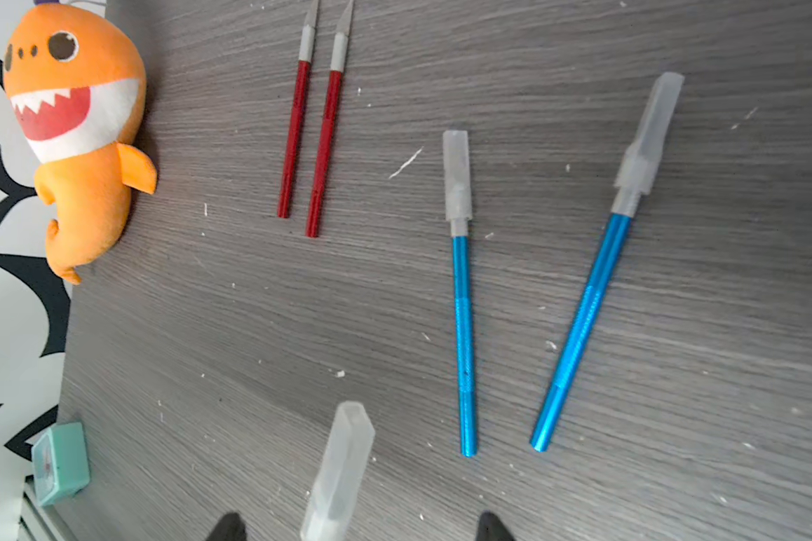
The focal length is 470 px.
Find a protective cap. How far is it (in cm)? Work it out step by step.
Position in the image: (454, 138)
Edge pixels: (455, 131), (460, 236)
Size in the image = √((460 - 455)² + (236 - 131)²) = 105 px
True size ≈ 4.8 cm
Distance from the camera = focal length · true size / size in the image = 470 · 4.8 / 105 = 21.5 cm
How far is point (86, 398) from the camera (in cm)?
50.4
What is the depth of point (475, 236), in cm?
22.8
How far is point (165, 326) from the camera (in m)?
0.408
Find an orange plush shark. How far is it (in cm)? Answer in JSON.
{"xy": [71, 62], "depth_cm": 37.4}
